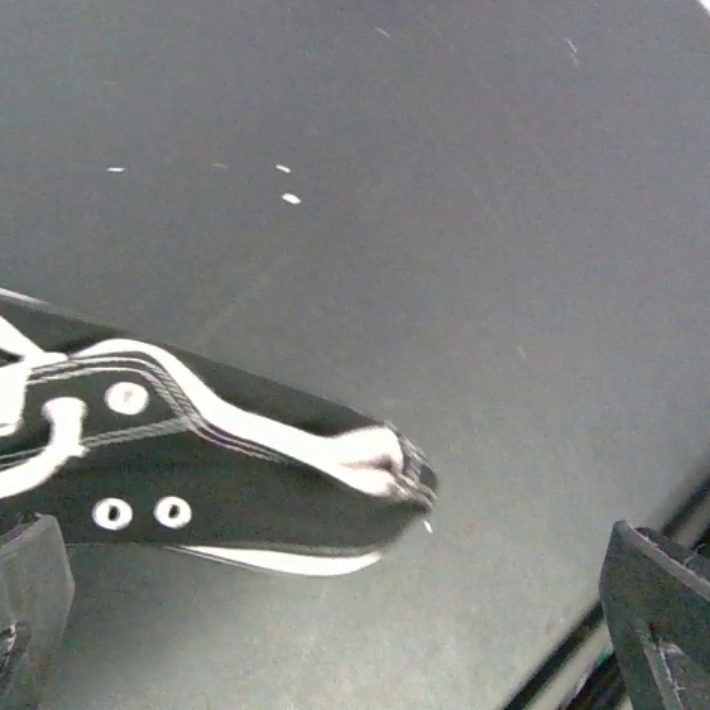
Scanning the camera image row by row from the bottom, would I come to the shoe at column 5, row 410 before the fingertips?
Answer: no
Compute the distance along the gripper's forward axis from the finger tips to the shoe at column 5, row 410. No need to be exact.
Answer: 7 cm
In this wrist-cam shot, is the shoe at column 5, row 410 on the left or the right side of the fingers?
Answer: left
